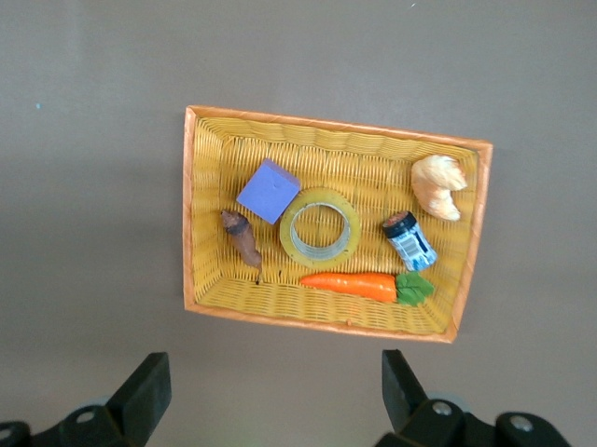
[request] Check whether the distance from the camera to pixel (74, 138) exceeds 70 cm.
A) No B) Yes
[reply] A)
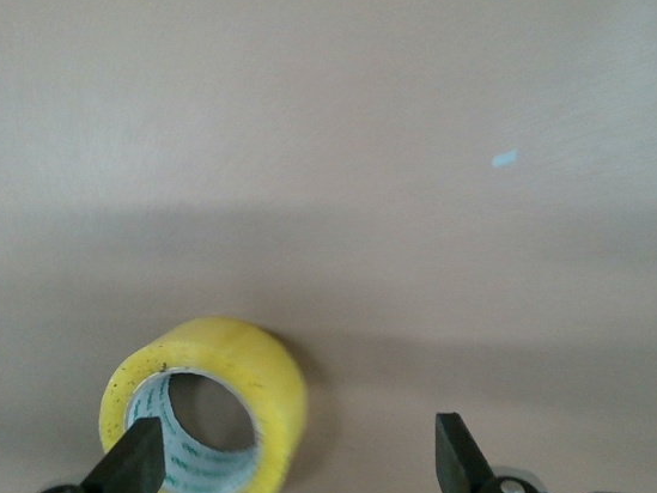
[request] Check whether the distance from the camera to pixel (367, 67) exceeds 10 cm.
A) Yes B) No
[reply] A)
